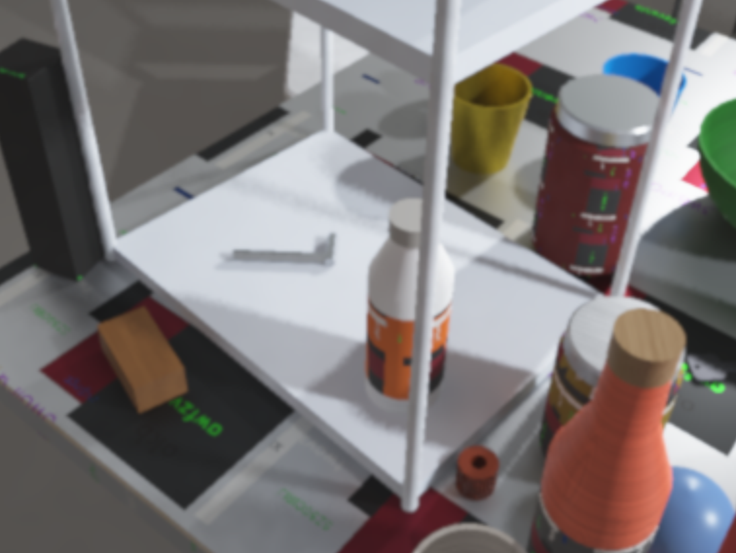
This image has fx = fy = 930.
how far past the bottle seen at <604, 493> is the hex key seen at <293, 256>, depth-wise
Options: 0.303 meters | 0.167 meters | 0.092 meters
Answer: 0.303 meters
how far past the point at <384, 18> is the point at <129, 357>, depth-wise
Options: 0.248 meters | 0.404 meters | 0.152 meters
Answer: 0.248 meters
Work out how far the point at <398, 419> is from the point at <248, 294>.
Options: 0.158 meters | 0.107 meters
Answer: 0.158 meters
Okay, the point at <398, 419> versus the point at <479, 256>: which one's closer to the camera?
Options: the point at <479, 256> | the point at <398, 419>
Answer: the point at <398, 419>
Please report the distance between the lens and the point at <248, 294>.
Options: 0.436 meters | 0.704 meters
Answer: 0.704 meters
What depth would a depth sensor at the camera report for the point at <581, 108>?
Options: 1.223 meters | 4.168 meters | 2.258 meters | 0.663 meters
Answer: 0.663 meters
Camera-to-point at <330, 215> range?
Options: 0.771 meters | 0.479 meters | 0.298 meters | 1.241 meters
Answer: 0.771 meters
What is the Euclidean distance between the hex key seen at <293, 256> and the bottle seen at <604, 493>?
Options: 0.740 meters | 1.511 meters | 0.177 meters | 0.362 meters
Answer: 0.362 meters
